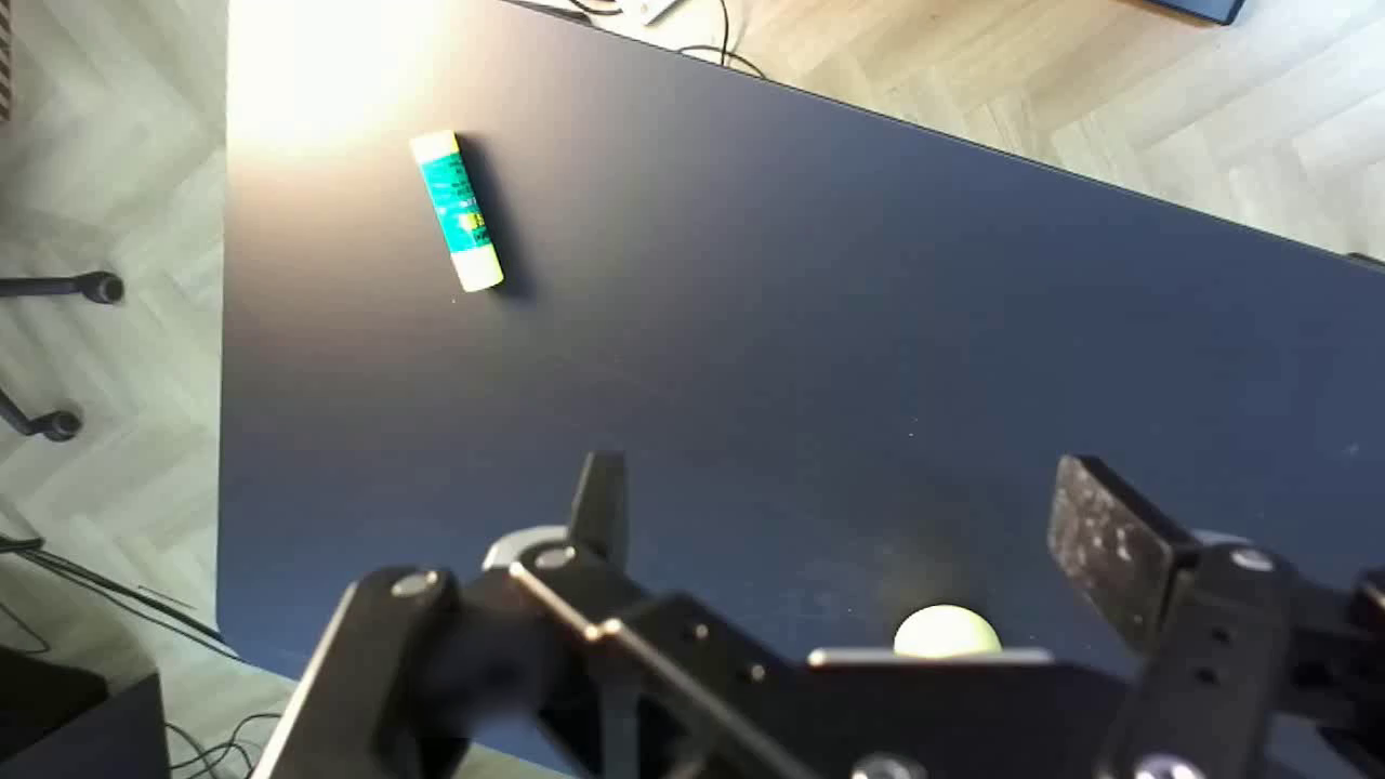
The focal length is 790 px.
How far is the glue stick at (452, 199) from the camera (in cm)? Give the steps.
Actual size ≈ 11.4 cm
Endpoints: (430, 134), (483, 287)
Size in the image = √((483 - 430)² + (287 - 134)²) = 162 px
Depth = focal length × actual size / size in the image = 790 × 11.4 / 162 = 55.6 cm
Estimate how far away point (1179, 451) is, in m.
0.59
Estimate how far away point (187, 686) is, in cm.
207.6
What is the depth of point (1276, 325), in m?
0.55
